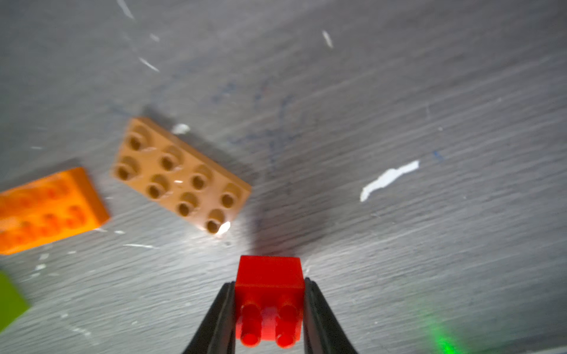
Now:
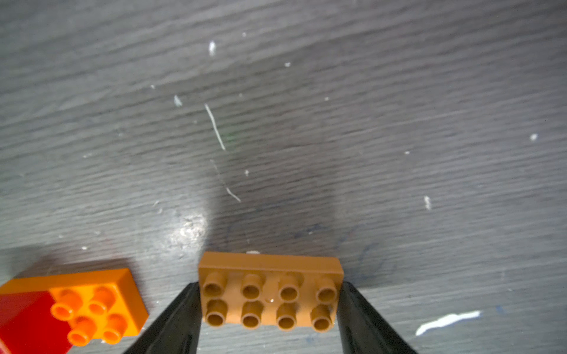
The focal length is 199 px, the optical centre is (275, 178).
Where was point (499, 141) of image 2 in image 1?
out of view
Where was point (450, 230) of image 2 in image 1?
[359, 66]
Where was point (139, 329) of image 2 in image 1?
[100, 223]
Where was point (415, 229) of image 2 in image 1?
[324, 71]
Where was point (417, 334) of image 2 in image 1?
[362, 199]
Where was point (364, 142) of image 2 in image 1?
out of view
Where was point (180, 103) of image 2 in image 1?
out of view
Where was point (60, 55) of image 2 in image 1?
out of view
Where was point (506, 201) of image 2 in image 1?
[405, 20]
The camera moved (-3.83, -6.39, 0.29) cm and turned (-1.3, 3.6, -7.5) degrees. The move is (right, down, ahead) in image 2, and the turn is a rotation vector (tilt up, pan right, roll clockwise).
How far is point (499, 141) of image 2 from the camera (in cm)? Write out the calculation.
Match in image 1: out of view, so can't triangulate
Estimated depth ≈ 7.3 cm
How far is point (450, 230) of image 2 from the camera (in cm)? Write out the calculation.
Match in image 1: (359, 66)
Lens distortion: small, but non-square pixels can throw off triangulation
Estimated depth ≈ 8.5 cm
